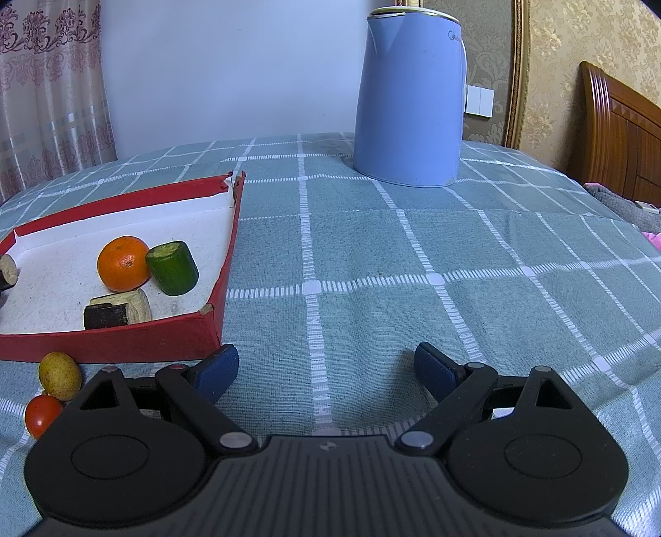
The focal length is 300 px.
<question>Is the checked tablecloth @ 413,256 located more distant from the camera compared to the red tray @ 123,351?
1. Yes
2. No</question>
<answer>1</answer>
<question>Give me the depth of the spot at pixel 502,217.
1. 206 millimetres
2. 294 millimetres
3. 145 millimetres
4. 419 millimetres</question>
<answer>2</answer>
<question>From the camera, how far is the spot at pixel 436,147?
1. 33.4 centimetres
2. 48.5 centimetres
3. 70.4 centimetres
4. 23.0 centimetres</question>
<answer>1</answer>
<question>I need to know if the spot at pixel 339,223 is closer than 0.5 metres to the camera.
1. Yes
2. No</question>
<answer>1</answer>
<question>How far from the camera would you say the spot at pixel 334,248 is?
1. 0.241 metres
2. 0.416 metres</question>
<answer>1</answer>
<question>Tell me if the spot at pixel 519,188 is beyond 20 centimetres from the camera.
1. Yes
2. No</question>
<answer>1</answer>
